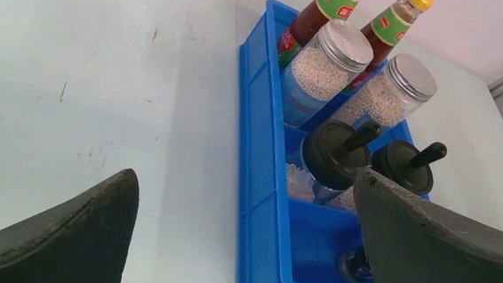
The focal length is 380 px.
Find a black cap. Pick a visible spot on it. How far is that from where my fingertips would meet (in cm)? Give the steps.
Where the fingertips would meet: pixel (245, 178), depth ≈ 14.9 cm
Black cap: pixel (335, 151), depth ≈ 33.6 cm
Forward = object depth − fingertip depth = 33.6 − 14.9 = 18.7 cm
Right of the fingertips ≈ 7.7 cm
Down from the fingertips ≈ -0.1 cm
Distance = √(forward² + right² + down²) = √(18.7² + 7.7² + (-0.1)²) = 20.2 cm
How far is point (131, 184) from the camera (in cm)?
13.9
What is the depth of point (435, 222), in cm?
9.0
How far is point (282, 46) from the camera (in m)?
0.46
